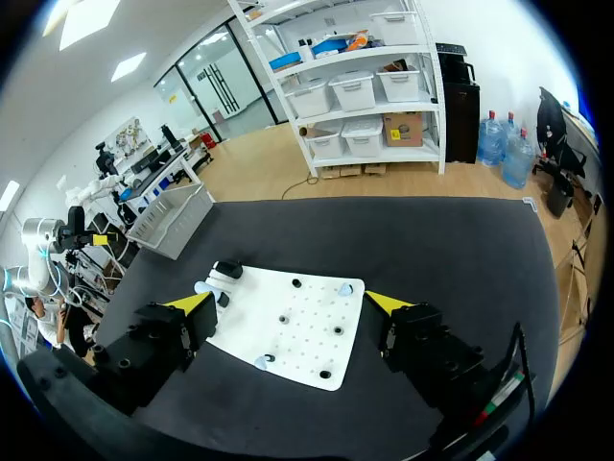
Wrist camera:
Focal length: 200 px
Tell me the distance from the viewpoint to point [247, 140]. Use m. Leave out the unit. 3.44
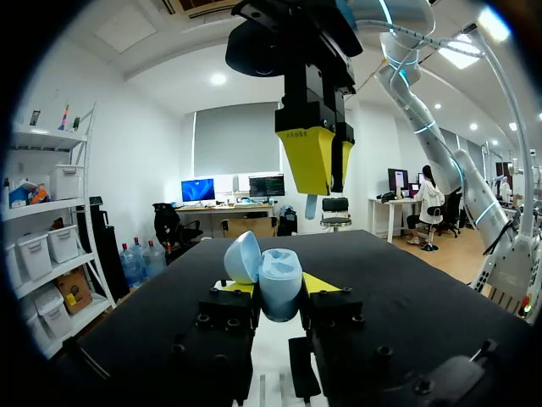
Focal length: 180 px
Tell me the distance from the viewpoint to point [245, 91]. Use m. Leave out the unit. 2.32
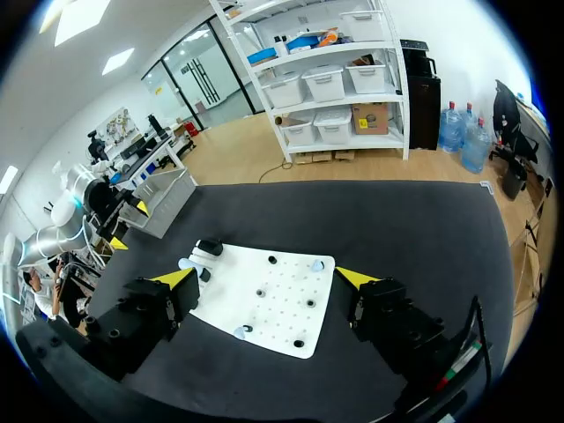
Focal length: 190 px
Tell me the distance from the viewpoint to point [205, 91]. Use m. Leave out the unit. 3.28
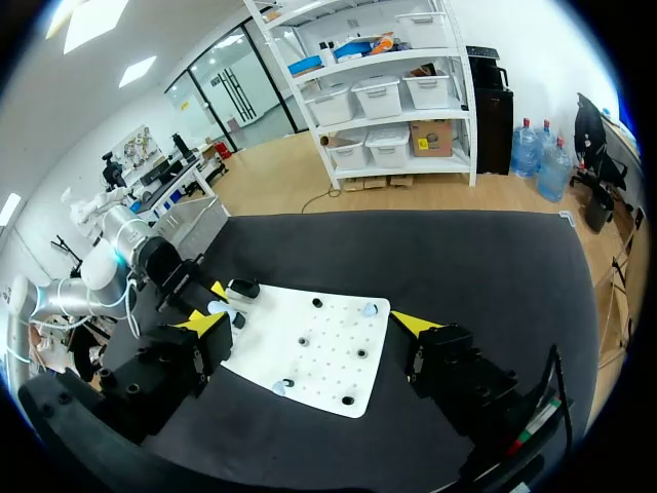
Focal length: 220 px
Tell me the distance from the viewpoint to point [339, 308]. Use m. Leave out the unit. 0.29
